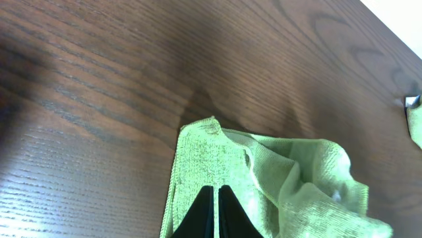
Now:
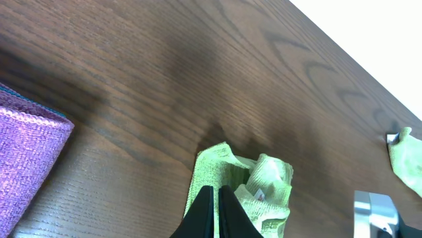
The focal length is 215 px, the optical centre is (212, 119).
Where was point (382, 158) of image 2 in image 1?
[399, 125]
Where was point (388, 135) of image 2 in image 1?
[407, 98]
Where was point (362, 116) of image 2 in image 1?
[378, 77]
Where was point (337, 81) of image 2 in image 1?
[349, 36]
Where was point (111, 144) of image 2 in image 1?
[63, 121]
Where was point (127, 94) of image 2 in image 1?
[80, 56]
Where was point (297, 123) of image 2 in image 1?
[301, 88]
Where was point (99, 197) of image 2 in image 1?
[54, 187]
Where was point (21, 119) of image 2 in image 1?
out of view
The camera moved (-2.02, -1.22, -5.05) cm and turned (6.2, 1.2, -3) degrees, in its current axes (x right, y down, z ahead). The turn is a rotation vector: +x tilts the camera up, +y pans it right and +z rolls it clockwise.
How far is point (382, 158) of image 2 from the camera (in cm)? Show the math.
In image 1: (399, 125)
Lens distortion: small
With the camera's turn undone = (399, 125) rotated by (-6.2, -1.2, 3) degrees = (392, 158)
Disparity in x = 392 - 382 = 10 px
Pixels from centre = 392 - 212 = 180 px
Depth = (focal length * move right - pixels from centre * move ahead) / disparity = (215 * (-2.02) - 180 * (-5.05)) / 10 = (-434.3 - (-909)) / 10 = 474.7 / 10 = 47.5 cm
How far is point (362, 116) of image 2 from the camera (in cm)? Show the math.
In image 1: (378, 77)
Lens distortion: small
With the camera's turn undone = (378, 77) rotated by (-6.2, -1.2, 3) degrees = (370, 110)
Disparity in x = 370 - 362 = 8 px, too small to triangulate
Depth by eye ≈ 46.3 cm
